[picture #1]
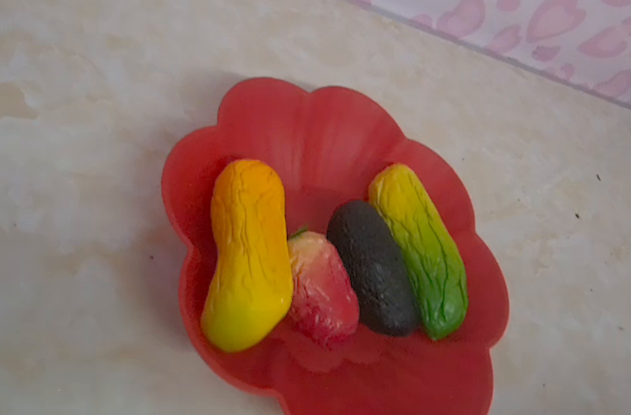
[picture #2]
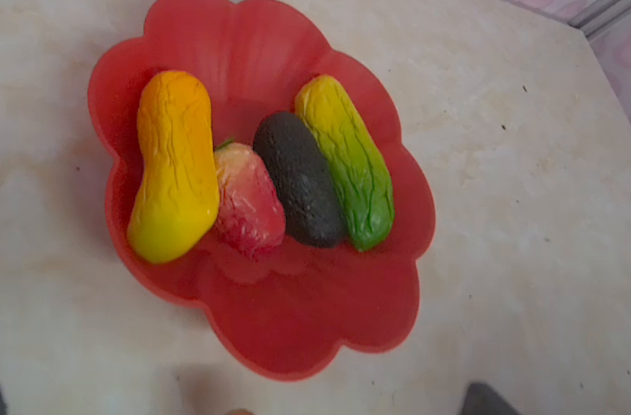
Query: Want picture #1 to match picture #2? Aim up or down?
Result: down
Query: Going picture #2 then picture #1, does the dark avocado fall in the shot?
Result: yes
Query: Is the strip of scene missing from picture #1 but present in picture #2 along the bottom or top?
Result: bottom
